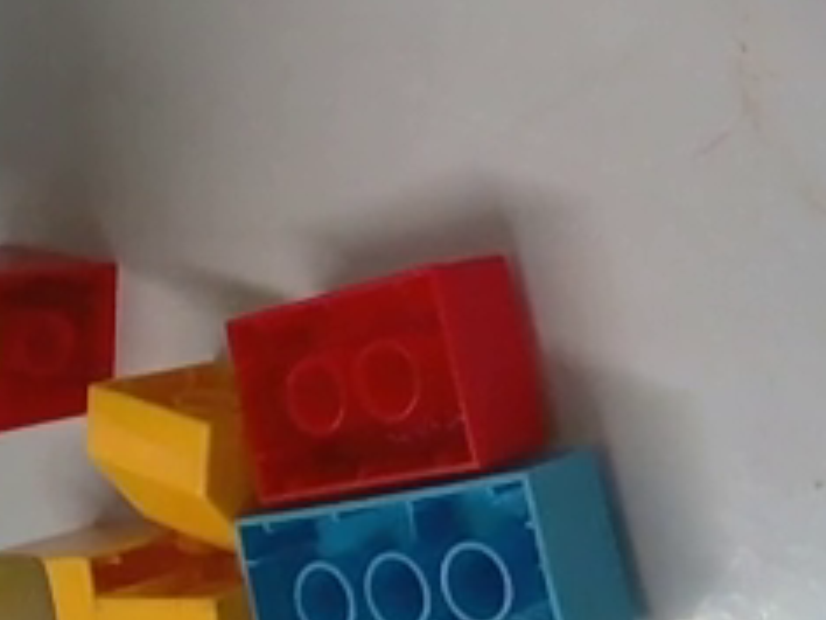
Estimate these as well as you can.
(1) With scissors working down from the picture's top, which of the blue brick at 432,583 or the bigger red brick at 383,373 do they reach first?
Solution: the bigger red brick
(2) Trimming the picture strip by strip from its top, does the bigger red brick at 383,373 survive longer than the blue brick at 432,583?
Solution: no
